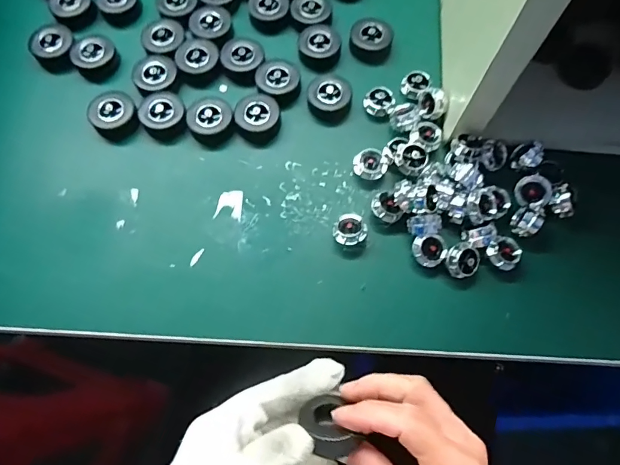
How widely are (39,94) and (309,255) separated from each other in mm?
279

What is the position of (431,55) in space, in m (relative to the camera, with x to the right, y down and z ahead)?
(0.113, -0.163, 0.405)

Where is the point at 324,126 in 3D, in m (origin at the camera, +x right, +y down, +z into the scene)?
(0.012, -0.092, 0.379)

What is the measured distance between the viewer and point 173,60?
386 millimetres

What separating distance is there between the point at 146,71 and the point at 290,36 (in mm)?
136

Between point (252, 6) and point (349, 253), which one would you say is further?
point (252, 6)

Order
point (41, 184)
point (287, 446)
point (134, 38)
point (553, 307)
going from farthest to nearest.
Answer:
point (134, 38) → point (41, 184) → point (553, 307) → point (287, 446)

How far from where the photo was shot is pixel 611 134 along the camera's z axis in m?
0.361

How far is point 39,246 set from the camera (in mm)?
343

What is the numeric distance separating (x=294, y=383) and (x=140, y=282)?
5.68 inches

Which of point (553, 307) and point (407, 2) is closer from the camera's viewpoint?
point (553, 307)

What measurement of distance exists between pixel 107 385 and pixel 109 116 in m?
0.763

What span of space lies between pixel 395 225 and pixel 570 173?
14.7 centimetres

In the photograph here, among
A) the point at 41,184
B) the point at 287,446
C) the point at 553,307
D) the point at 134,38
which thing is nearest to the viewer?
the point at 287,446

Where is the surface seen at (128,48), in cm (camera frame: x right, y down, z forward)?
(-16.3, -16.5, 39.7)

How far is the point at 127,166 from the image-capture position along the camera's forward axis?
0.362 m

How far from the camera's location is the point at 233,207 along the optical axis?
347mm

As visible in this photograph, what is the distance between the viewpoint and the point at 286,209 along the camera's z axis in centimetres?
34.6

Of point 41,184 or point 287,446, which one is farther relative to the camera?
point 41,184

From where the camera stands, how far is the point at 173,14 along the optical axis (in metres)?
0.409

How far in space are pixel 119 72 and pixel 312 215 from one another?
0.223 metres

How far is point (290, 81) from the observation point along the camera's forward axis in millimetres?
379

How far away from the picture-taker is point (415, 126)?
355 millimetres
